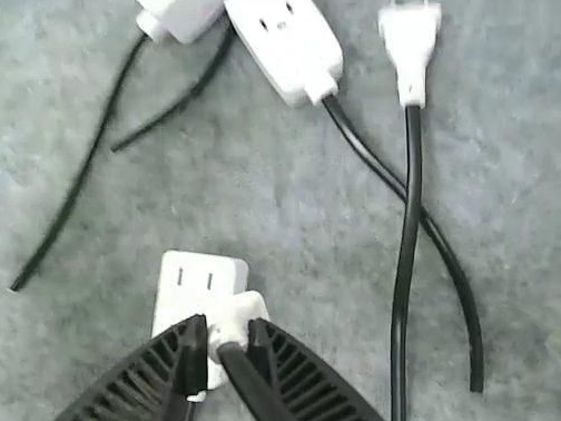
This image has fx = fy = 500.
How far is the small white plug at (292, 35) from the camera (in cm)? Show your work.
True size ≈ 3.1 cm
Edge pixels: (256, 60), (322, 17)
Size in the image = √((322 − 256)² + (60 − 17)²) = 79 px
Distance = focal length × true size / size in the image = 500 × 3.1 / 79 = 19.6 cm
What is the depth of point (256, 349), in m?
0.119
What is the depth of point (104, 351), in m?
0.227
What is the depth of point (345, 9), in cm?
22.4
